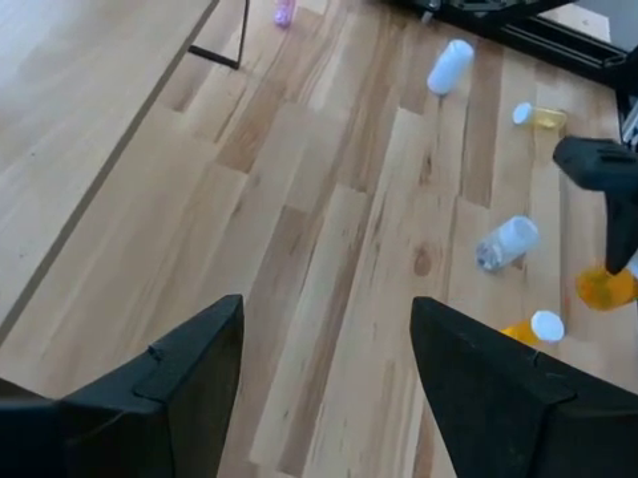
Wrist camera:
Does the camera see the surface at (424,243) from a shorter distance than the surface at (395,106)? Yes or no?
yes
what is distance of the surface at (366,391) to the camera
Its depth is about 378 millimetres.
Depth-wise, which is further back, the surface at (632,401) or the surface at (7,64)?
The surface at (7,64) sits farther back.
